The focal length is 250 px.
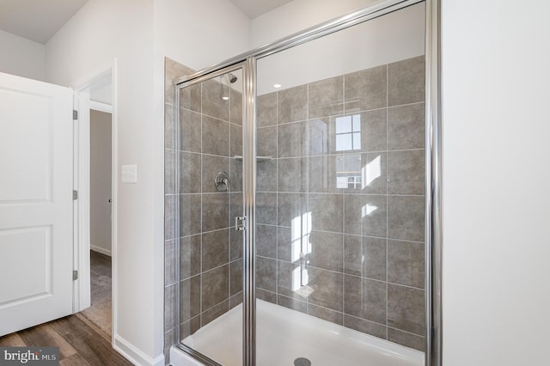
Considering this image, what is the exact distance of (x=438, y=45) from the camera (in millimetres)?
864

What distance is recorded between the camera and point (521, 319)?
25.0 inches

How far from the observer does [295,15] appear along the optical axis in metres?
2.16

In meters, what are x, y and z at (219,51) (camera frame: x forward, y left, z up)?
(2.10, 0.46, 1.10)

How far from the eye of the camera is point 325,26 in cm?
114

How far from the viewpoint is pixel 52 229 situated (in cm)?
213

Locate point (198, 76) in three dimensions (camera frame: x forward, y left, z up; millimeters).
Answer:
(1626, 489, 683)

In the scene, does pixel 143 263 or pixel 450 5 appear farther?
pixel 143 263

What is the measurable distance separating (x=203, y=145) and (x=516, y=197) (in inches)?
59.9

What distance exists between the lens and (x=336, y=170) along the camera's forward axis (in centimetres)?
158

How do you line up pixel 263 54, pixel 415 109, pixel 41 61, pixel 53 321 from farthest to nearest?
pixel 41 61
pixel 53 321
pixel 263 54
pixel 415 109

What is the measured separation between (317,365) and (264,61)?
1750 millimetres

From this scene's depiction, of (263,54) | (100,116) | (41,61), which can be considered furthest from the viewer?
(100,116)

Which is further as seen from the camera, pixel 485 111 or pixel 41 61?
pixel 41 61

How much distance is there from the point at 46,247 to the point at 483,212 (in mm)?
2897

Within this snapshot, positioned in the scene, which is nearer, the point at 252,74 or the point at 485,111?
the point at 485,111

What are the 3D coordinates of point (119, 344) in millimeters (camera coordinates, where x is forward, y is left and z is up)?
(1773, 1088, -1137)

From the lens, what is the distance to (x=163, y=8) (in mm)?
1632

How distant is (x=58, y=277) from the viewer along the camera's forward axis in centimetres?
218

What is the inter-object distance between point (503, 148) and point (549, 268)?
31 centimetres

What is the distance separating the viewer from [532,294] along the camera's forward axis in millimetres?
622

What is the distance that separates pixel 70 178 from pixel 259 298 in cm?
200

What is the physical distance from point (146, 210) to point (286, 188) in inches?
36.1
